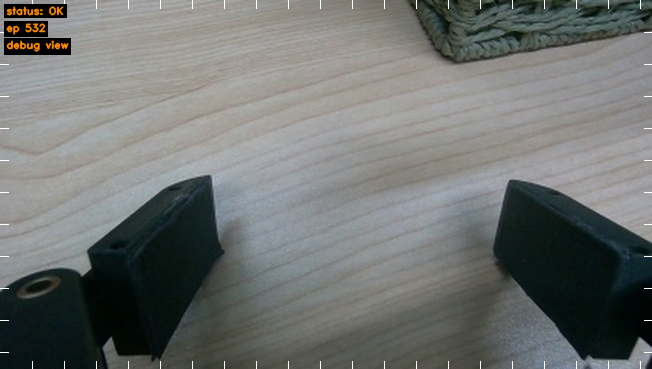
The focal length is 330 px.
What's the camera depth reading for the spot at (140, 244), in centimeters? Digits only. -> 6.0
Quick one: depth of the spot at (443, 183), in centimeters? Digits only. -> 11.0
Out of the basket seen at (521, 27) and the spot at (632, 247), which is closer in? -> spot at (632, 247)
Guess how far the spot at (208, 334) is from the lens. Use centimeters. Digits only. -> 9.0
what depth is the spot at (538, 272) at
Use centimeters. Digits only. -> 7.5
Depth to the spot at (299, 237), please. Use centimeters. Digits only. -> 10.2
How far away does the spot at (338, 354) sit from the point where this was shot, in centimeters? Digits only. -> 8.8
